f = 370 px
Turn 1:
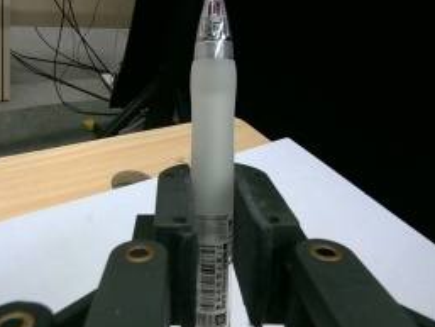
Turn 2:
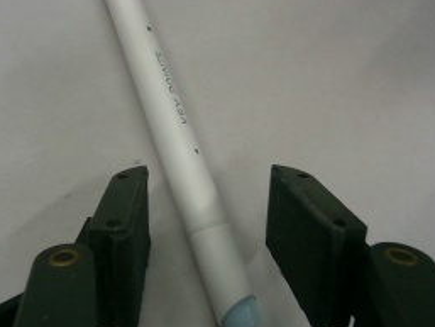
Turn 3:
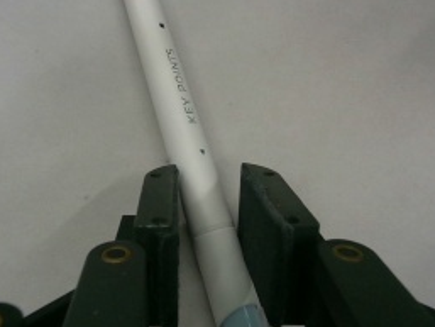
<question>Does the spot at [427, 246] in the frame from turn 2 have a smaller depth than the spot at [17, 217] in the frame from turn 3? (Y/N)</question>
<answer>N</answer>
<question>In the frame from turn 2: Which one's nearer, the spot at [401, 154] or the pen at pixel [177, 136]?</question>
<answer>the pen at pixel [177, 136]</answer>
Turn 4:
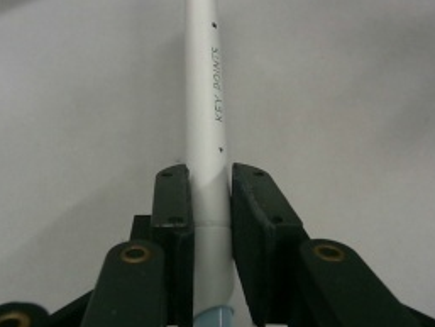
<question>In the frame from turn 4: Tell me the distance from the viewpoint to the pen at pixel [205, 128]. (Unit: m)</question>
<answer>0.09 meters</answer>
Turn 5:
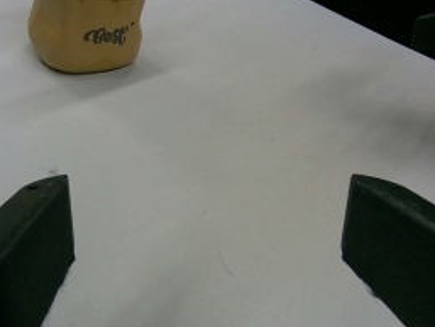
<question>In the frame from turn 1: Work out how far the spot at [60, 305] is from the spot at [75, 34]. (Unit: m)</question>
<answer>2.10 meters</answer>
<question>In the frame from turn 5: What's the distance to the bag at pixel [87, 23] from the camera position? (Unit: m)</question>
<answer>0.24 meters</answer>
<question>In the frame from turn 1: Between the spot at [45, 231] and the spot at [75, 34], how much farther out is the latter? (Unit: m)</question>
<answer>1.75 meters</answer>
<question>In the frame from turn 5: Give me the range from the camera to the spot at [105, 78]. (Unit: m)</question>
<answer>0.27 meters</answer>
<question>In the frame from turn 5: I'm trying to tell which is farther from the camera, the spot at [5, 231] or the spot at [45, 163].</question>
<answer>the spot at [45, 163]</answer>
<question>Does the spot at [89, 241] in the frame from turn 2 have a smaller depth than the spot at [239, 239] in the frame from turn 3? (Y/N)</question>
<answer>Y</answer>
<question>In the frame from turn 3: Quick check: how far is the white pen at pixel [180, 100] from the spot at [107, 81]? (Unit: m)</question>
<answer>0.03 meters</answer>
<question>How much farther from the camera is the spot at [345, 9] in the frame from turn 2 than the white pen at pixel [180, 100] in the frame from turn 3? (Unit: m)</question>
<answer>0.05 meters</answer>
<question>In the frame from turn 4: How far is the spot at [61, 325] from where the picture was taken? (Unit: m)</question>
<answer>0.06 meters</answer>
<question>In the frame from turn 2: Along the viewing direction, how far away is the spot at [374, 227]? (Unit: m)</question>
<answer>0.13 meters</answer>
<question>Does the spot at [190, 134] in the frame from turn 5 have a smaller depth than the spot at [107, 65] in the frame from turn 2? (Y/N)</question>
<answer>N</answer>
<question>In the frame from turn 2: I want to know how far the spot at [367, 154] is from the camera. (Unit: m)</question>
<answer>0.14 meters</answer>
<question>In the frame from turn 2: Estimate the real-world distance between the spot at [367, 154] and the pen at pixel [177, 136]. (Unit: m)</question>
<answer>0.07 meters</answer>
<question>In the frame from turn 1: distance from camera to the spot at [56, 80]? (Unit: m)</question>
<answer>1.82 meters</answer>
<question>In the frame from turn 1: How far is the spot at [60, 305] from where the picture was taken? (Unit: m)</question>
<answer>0.23 meters</answer>
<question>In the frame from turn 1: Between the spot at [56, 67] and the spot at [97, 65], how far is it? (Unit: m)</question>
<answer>0.22 meters</answer>
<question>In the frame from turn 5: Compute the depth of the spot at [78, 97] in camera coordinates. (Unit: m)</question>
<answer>0.25 meters</answer>
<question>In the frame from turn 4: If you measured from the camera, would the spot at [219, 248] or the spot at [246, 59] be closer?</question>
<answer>the spot at [219, 248]</answer>
